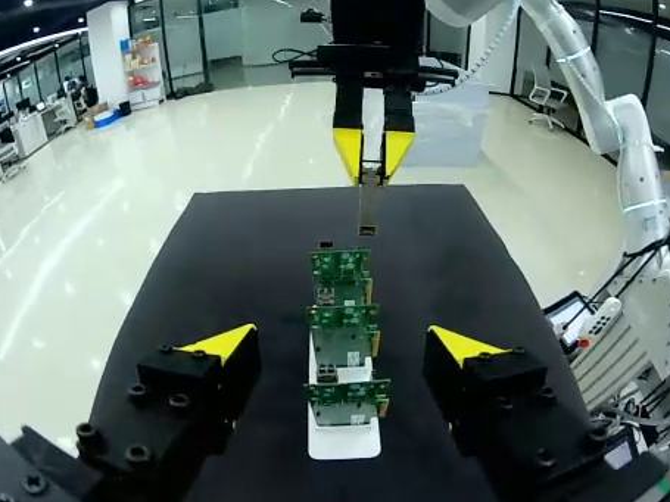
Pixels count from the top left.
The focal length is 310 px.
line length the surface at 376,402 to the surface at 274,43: 5.87 m
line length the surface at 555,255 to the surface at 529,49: 4.63 m
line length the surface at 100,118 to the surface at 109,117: 0.18 m
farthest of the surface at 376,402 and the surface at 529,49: the surface at 529,49
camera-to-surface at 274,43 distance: 4.57 m
